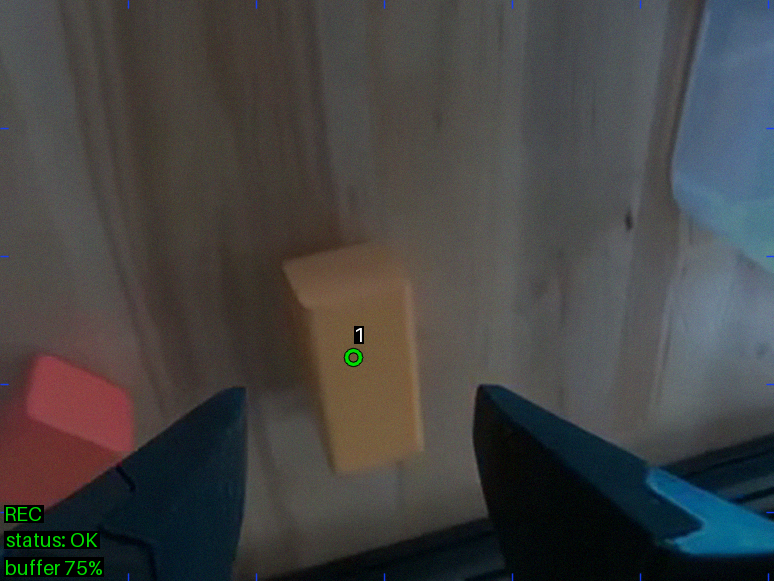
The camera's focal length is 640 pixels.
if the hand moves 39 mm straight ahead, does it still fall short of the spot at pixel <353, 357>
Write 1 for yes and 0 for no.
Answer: 1
